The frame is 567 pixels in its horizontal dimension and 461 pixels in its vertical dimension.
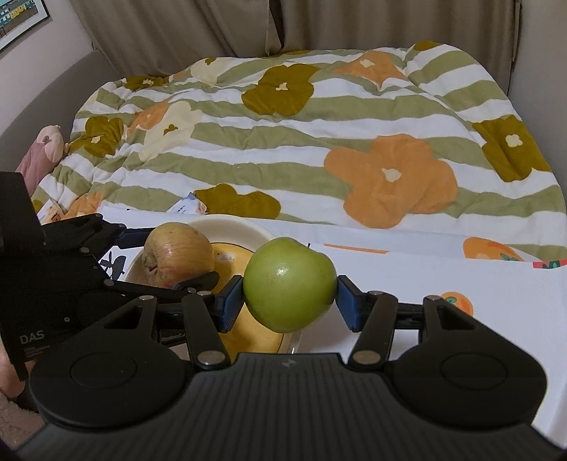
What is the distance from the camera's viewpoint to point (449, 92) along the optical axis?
2.096 feet

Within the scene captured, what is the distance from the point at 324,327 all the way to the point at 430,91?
80.7 centimetres

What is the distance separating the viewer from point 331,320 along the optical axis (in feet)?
0.717

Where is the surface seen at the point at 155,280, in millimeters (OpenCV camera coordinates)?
(-113, 52, 201)

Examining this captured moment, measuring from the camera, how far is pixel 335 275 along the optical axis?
13.1 centimetres

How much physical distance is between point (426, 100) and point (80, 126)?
1.382 meters

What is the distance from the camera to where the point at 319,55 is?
92.9 centimetres

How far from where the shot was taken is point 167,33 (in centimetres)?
101.4

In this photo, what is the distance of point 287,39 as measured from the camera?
3.036 ft

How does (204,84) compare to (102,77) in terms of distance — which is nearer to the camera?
(204,84)

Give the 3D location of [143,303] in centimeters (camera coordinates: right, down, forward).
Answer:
(-5.3, 3.1, 8.4)

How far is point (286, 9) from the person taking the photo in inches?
31.79

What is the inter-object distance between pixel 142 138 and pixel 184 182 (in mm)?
374

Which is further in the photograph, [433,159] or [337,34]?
[337,34]

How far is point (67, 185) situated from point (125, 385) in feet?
3.552

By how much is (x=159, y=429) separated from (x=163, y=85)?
1484mm

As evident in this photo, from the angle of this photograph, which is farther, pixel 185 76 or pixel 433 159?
pixel 185 76

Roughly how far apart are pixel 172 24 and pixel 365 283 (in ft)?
4.613

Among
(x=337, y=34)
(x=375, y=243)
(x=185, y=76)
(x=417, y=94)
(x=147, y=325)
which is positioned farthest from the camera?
(x=185, y=76)

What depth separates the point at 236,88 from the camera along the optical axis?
86.0 cm

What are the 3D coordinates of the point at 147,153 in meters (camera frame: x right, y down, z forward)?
(-0.473, -0.223, 0.787)

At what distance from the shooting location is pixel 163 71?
1235mm

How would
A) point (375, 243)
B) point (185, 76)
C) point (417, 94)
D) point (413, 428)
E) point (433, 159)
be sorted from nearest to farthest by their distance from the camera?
point (413, 428), point (375, 243), point (433, 159), point (417, 94), point (185, 76)
